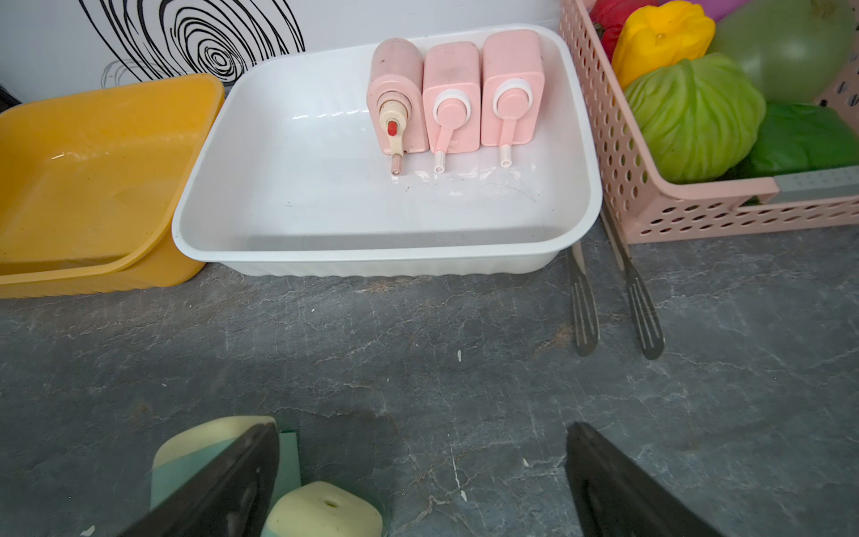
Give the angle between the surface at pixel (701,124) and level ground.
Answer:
approximately 34 deg
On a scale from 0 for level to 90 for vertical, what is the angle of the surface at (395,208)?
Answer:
approximately 0 deg
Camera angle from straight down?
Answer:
approximately 26 deg
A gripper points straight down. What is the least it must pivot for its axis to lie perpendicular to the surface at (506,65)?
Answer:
approximately 2 deg
